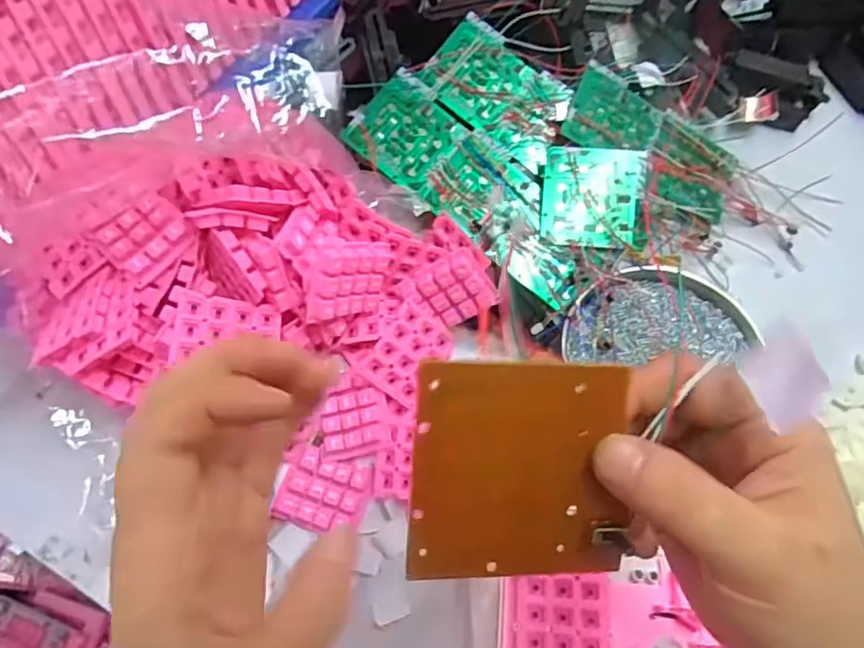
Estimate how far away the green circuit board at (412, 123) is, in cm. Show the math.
Opposite edges: (426, 86), (363, 158)
Real span ≈ 7.2 cm
Apparent span = √((426 − 363)² + (158 − 86)²) = 96 px
Focal length ≈ 570 px
Distance from the camera = focal length × real span ÷ apparent span = 570 × 7.2 ÷ 96 = 42.8 cm
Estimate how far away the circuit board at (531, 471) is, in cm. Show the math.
Opposite edges: (408, 515), (629, 516)
Real span ≈ 7.0 cm
Apparent span = √((629 − 408)² + (516 − 515)²) = 221 px
Distance from the camera = focal length × real span ÷ apparent span = 570 × 7.0 ÷ 221 = 18.1 cm
